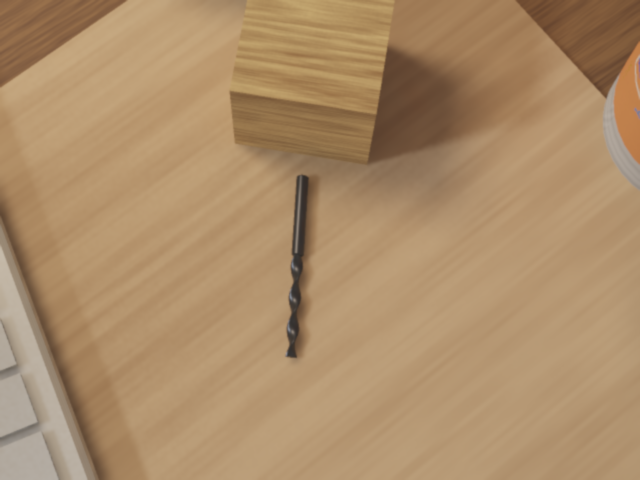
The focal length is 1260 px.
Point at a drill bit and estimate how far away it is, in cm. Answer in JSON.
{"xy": [297, 259], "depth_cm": 40.7}
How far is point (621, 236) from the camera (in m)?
0.415
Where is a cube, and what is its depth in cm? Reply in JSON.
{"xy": [310, 76], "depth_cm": 38.0}
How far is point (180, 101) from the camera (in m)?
0.425
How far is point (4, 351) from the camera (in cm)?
38.2
